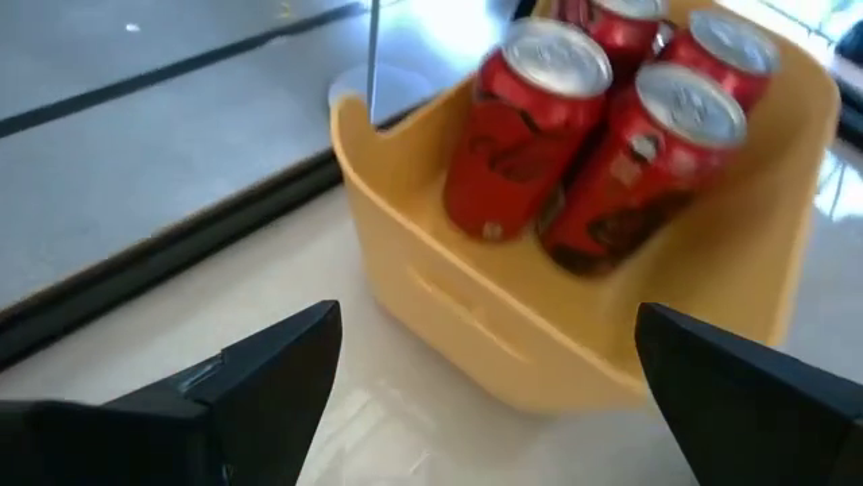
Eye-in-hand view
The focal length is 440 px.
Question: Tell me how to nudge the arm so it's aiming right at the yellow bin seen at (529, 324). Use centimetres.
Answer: 2.0 centimeters to the right and 1.6 centimeters down

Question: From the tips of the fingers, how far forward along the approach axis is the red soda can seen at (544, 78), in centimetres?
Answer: about 11.2 centimeters

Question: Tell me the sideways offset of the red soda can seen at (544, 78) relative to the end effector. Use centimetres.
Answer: 3.8 centimeters to the right

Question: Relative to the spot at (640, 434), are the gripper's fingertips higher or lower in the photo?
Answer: higher

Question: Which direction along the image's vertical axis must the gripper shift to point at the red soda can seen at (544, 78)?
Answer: up

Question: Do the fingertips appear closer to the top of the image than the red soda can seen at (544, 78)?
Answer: no

